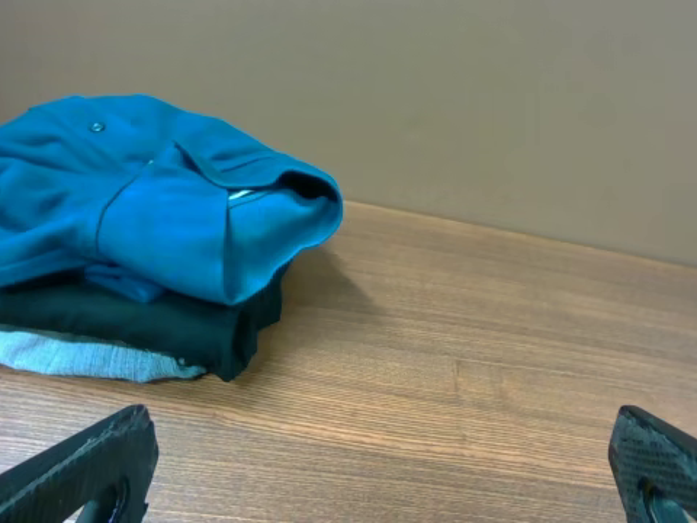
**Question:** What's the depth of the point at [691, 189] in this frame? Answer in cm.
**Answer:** 56.7 cm

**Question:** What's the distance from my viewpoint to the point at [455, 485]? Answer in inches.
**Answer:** 11.1 in

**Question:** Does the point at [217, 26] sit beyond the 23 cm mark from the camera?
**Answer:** yes

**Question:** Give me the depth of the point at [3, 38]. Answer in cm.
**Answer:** 57.4 cm

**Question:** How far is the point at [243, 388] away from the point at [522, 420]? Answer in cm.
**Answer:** 20.0 cm

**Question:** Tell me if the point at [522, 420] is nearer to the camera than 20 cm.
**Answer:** no

